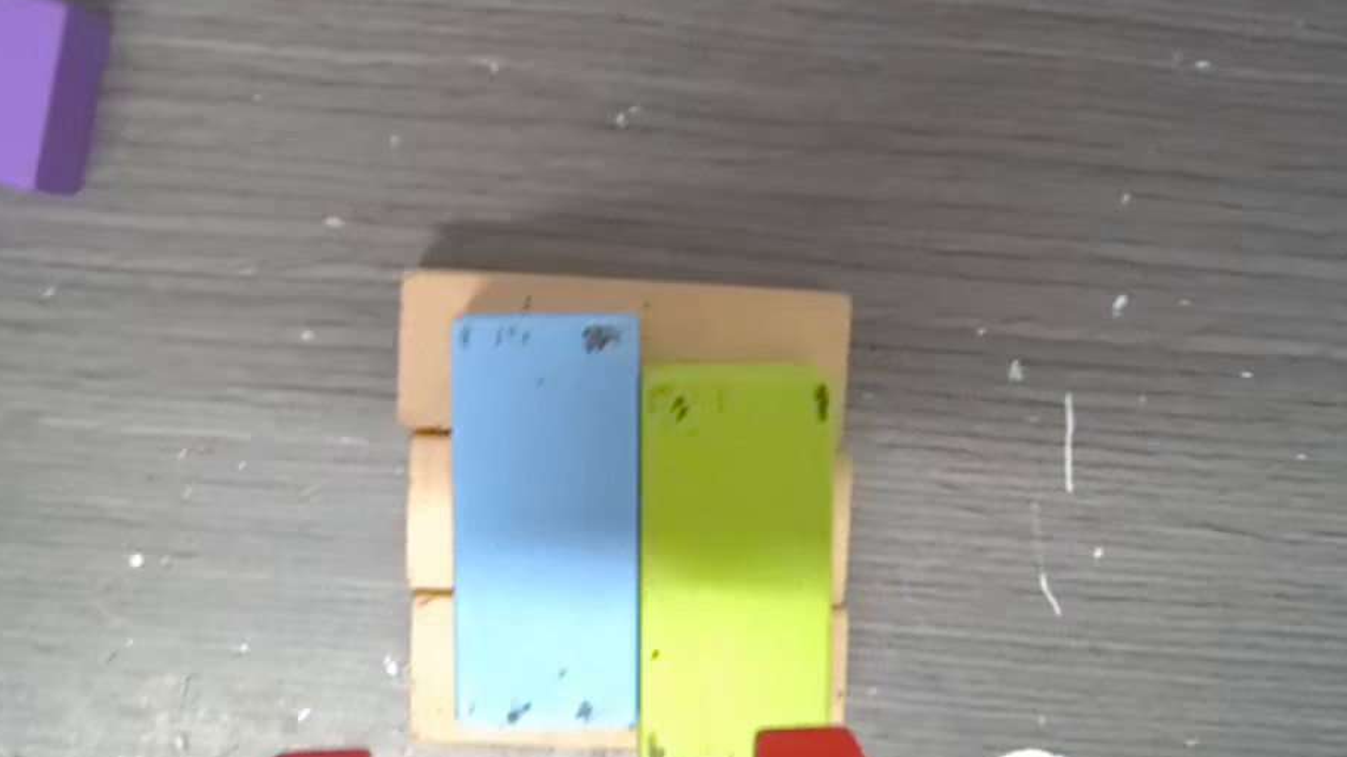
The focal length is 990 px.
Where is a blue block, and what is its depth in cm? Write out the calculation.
Pixel: (549, 371)
Edge pixels: (546, 315), (546, 729)
Span in the image = 729 − 315 = 414 px
True span ≈ 6.0 cm
Distance from the camera = focal length × true span ÷ span in the image = 990 × 6.0 ÷ 414 = 14.3 cm
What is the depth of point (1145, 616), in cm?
18.3
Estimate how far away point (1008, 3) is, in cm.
17.4
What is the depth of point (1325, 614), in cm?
18.3
